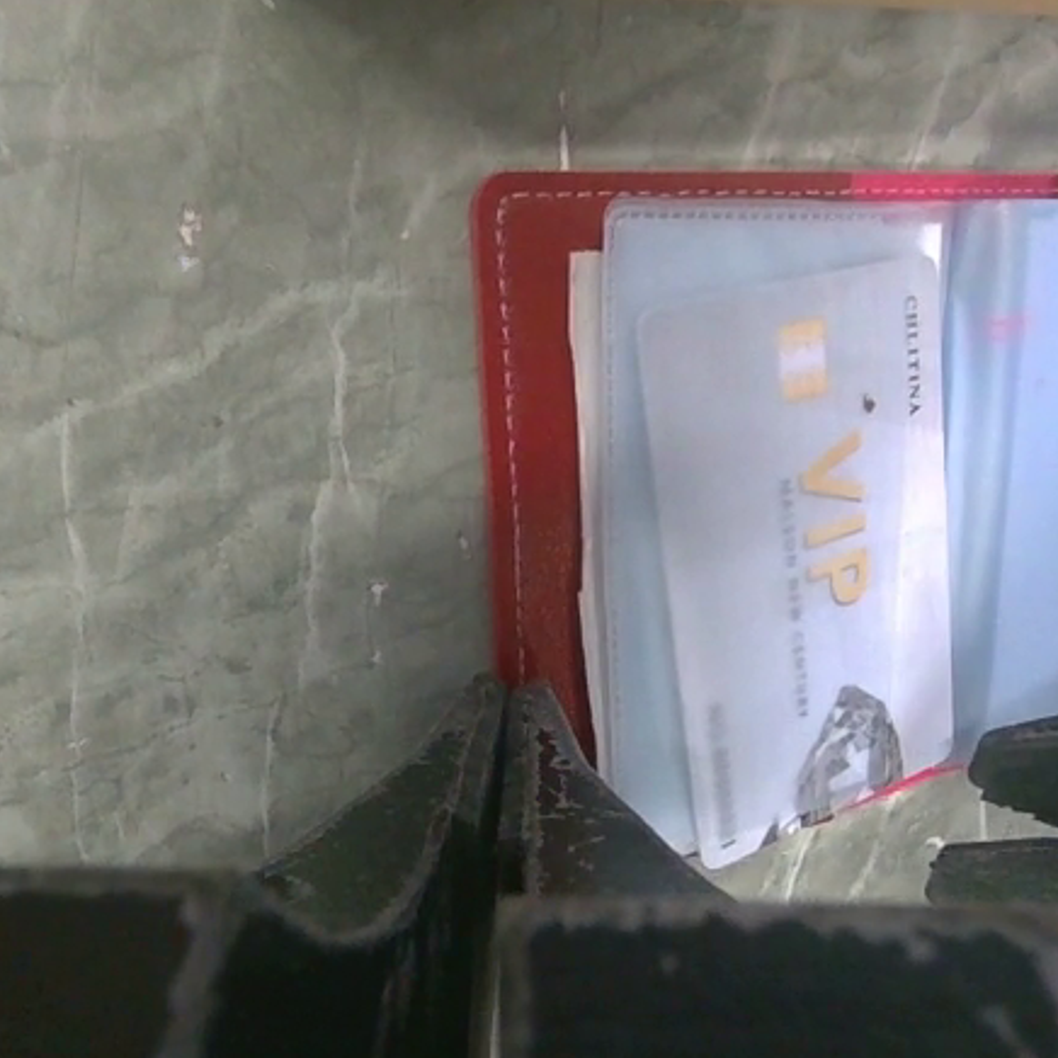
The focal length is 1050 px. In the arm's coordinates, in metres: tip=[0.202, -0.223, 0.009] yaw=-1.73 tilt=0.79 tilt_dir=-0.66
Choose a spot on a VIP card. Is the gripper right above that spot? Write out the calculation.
VIP card: at (801, 559)
Going straight down, the gripper lands at: (497, 688)
Gap right in the picture: about 0.045 m
Gap up in the picture: about 0.017 m
Picture right, in the arm's axes = (cos(yaw), sin(yaw)) = (cos(-1.73), sin(-1.73)) = (-0.159, -0.987)
Picture up, in the arm's axes = (-sin(yaw), cos(yaw)) = (0.987, -0.159)
Move = gap right * picture right + gap up * picture up = 0.045 * (-0.159, -0.987) + 0.017 * (0.987, -0.159) = (0.010, -0.047) m
New position = tip + move = (0.202, -0.223) + (0.010, -0.047) = (0.212, -0.270) m
Length of the move = sqrt(0.010^2 + (-0.047)^2) = 0.048 m
Lined up (within 0.02 m)? 0.048 >= 0.02, so no
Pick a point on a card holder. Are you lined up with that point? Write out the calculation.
Card holder: at (886, 471)
Going straight down, the gripper lands at: (497, 688)
Gap right in the picture: about 0.060 m
Gap up in the picture: about 0.030 m
Picture right, in the arm's axes = (cos(yaw), sin(yaw)) = (cos(-1.73), sin(-1.73)) = (-0.159, -0.987)
Picture up, in the arm's axes = (-sin(yaw), cos(yaw)) = (0.987, -0.159)
Move = gap right * picture right + gap up * picture up = 0.060 * (-0.159, -0.987) + 0.030 * (0.987, -0.159) = (0.020, -0.064) m
New position = tip + move = (0.202, -0.223) + (0.020, -0.064) = (0.222, -0.287) m
Length of the move = sqrt(0.020^2 + (-0.064)^2) = 0.067 m
Lined up (within 0.02 m)? 0.067 >= 0.02, so no
